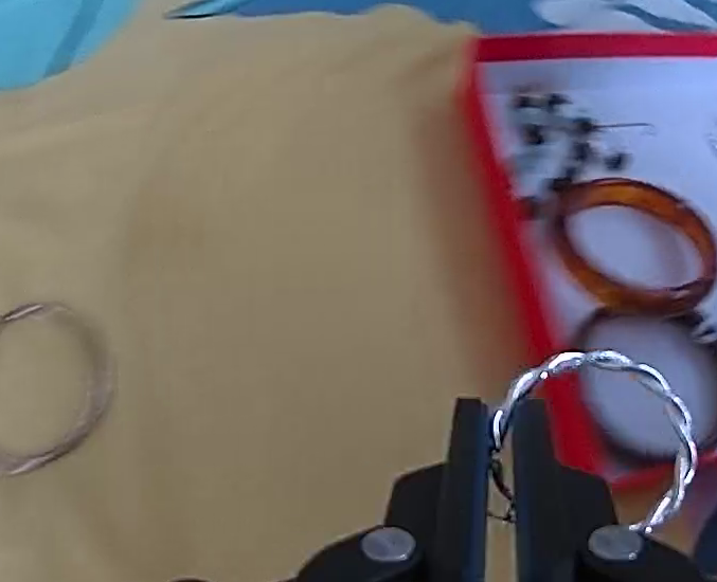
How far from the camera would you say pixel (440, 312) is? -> Roughly 254 millimeters
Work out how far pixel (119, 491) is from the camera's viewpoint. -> Roughly 225 millimeters
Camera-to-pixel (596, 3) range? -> Roughly 347 millimeters
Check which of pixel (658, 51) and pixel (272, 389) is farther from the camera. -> Pixel (658, 51)
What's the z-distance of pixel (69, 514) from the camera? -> Roughly 220 millimeters
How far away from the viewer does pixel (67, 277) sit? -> Roughly 268 millimeters
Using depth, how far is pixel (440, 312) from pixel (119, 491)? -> Roughly 143 millimeters
